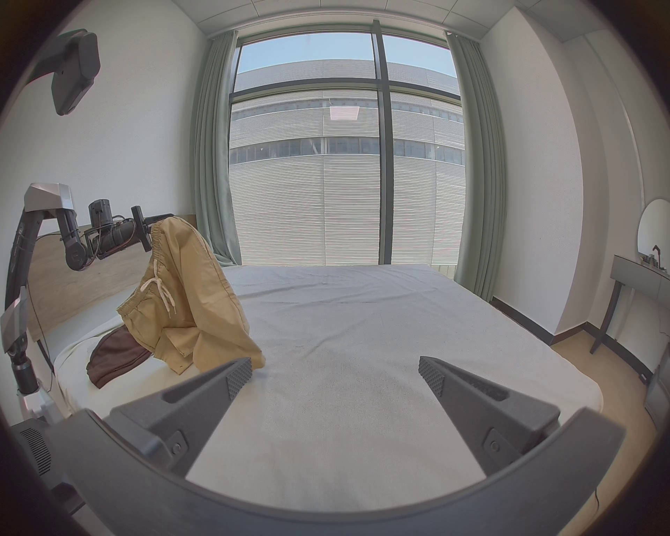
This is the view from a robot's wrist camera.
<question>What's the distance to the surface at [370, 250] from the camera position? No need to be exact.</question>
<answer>approx. 162 cm</answer>
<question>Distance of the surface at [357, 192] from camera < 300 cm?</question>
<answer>yes</answer>
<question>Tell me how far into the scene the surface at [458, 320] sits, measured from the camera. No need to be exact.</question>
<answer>approx. 62 cm</answer>
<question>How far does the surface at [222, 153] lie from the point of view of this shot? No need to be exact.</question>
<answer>approx. 121 cm</answer>
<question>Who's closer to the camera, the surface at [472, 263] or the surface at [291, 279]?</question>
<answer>the surface at [291, 279]</answer>
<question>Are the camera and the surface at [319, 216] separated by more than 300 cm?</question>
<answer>no</answer>
